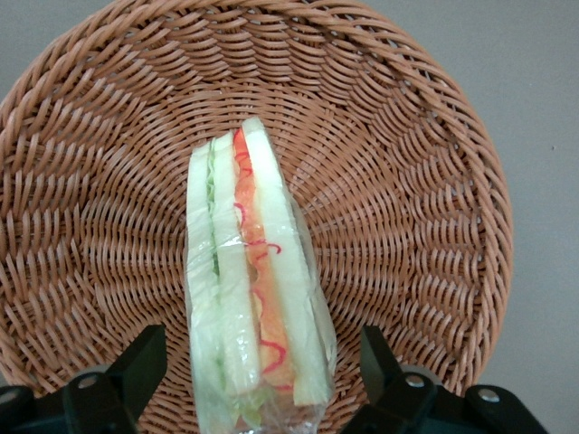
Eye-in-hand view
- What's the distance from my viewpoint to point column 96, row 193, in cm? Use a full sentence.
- In camera coordinates, point column 96, row 193 has a depth of 22.7 cm.
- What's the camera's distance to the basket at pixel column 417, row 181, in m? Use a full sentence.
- The basket at pixel column 417, row 181 lies at roughly 0.213 m from the camera.
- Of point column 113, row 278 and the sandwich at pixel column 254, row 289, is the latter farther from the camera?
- Nope
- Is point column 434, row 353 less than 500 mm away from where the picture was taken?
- Yep
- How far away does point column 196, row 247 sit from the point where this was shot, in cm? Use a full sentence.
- Looking through the camera, point column 196, row 247 is about 15.0 cm away.
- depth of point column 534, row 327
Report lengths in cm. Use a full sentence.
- The distance between the lens and point column 534, row 327 is 25.3 cm.
